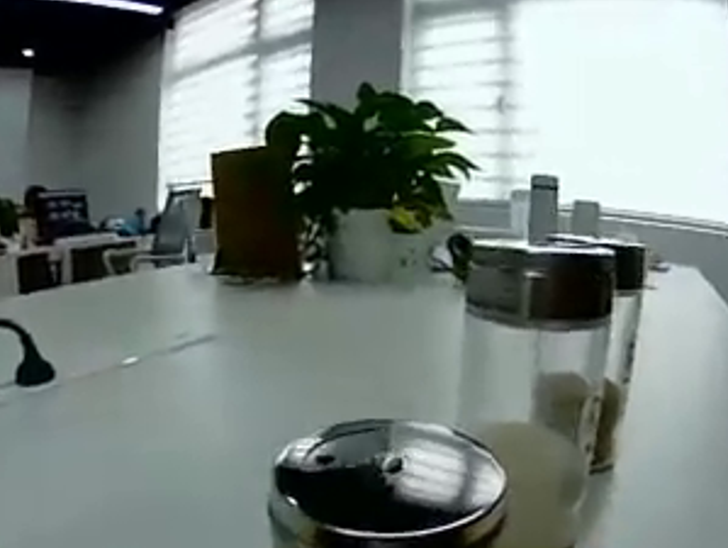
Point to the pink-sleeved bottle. Pink-sleeved bottle not found
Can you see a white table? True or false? True
